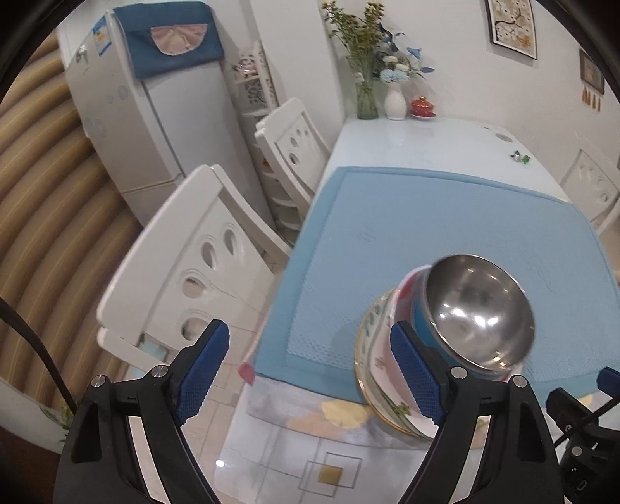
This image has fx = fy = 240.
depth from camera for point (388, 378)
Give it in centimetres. 20.0 centimetres
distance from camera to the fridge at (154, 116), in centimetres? 60.5 centimetres
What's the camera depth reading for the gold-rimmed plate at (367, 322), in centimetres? 26.1 centimetres
